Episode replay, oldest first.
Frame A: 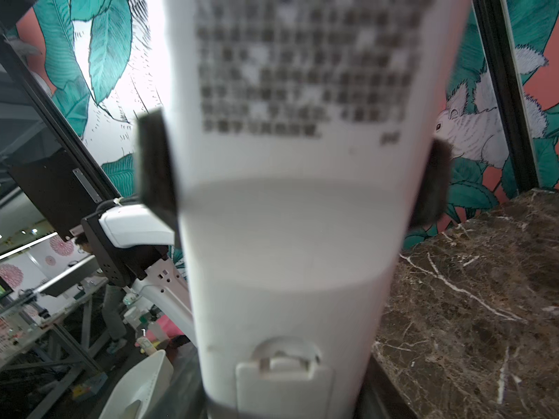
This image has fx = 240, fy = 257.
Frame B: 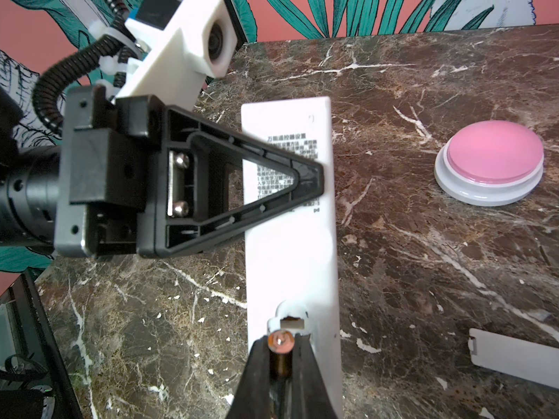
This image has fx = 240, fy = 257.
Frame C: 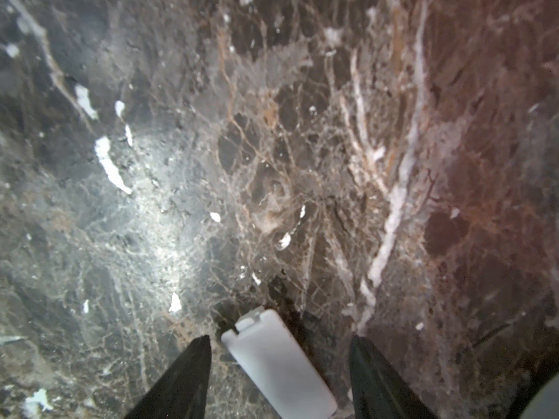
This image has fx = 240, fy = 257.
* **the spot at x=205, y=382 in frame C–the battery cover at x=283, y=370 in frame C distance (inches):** 1.2
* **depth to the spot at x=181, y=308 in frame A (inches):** 16.0
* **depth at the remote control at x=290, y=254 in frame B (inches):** 4.7
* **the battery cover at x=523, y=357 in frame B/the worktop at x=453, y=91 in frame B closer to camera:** battery cover
